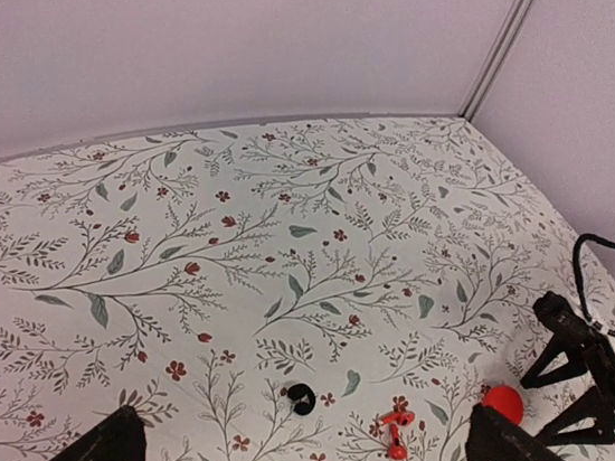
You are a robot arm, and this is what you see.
depth at the spot at pixel (x=472, y=148)	0.69 metres
the spot at pixel (x=143, y=94) camera depth	0.46 metres
estimated depth of the spot at pixel (x=476, y=157)	0.67 metres
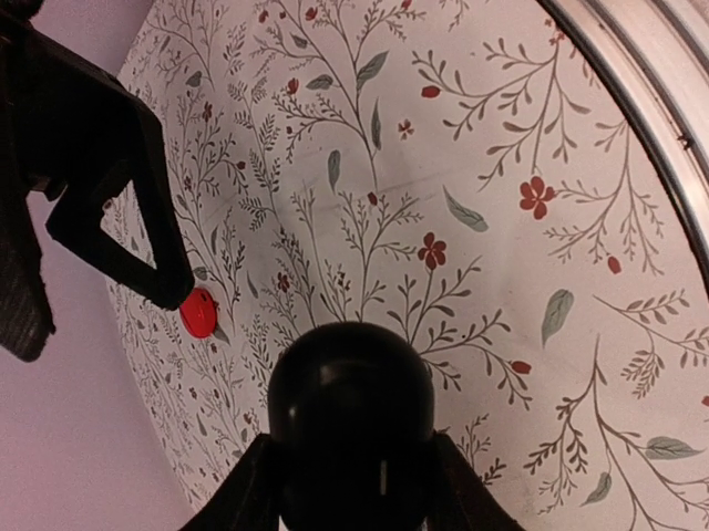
depth at the spot at pixel (x=116, y=345)	0.58 metres
the spot at pixel (x=130, y=249) camera depth	0.48 metres
estimated depth of the spot at pixel (x=102, y=443)	0.48 metres
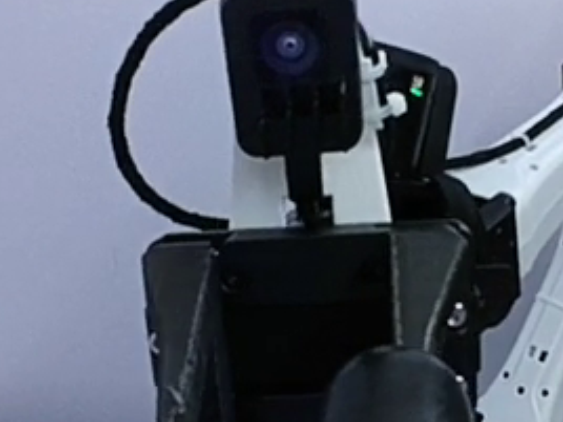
depth at the spot at pixel (x=503, y=221)	0.33 metres
the spot at pixel (x=57, y=355) camera depth	0.74 metres
estimated depth of the spot at pixel (x=360, y=294)	0.20 metres
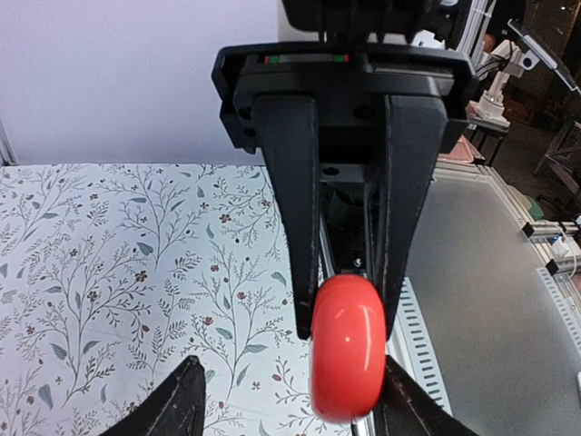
depth at the spot at pixel (x=109, y=342)	0.31 metres
the spot at pixel (x=64, y=130) camera depth	0.54 metres
estimated depth of the spot at pixel (x=161, y=289)	0.38 metres
